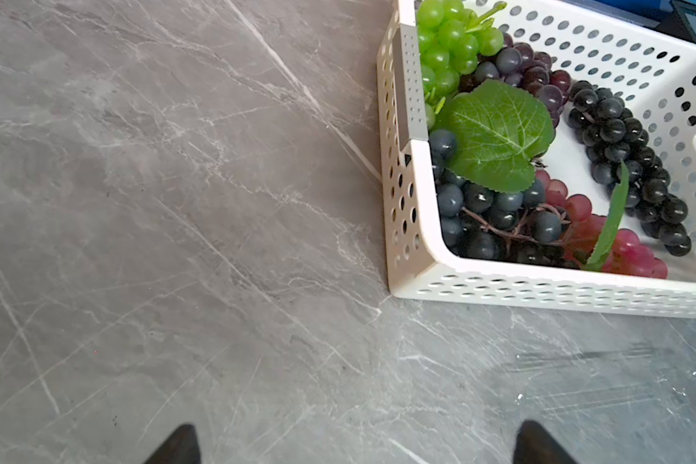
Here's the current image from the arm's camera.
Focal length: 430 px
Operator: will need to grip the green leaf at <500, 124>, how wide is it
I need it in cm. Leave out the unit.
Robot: 6.5
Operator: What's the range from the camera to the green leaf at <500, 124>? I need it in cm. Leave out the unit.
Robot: 27.1
